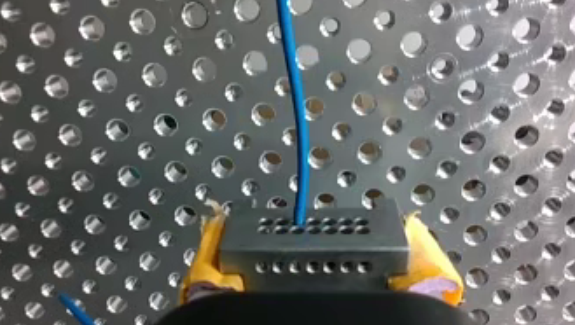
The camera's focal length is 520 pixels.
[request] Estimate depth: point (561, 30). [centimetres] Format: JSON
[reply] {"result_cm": 19}
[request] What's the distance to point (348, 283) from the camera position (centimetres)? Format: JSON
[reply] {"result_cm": 11}
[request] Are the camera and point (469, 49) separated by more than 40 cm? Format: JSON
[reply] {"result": false}
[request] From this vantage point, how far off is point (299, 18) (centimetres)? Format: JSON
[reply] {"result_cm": 20}
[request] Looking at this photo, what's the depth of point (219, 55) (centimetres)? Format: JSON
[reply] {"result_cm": 20}
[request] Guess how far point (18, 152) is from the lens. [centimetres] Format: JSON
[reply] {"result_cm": 22}
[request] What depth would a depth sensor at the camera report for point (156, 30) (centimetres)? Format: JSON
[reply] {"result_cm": 20}
